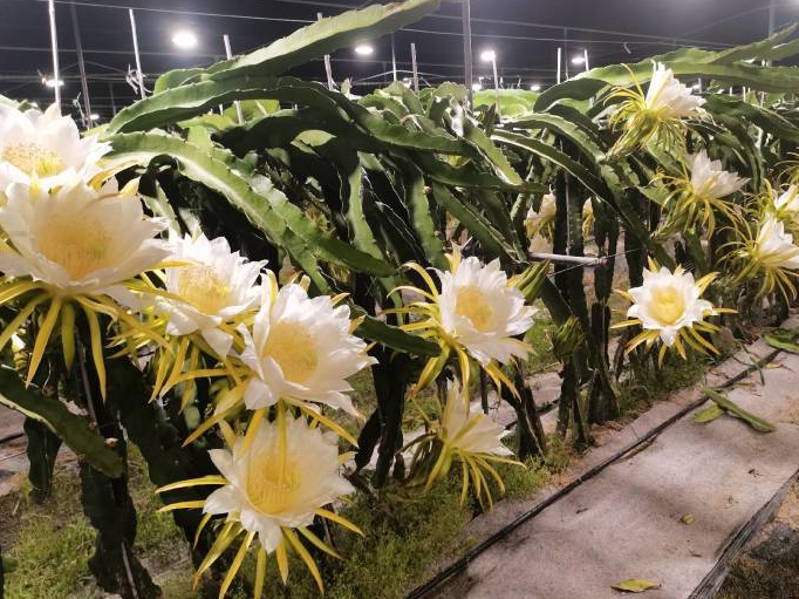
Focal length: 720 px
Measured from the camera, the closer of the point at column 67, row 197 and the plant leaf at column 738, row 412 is the point at column 67, row 197.
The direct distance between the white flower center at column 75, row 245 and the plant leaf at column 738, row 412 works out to 71 in.
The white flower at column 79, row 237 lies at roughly 34 in from the camera.
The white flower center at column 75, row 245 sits 34 in from the camera.
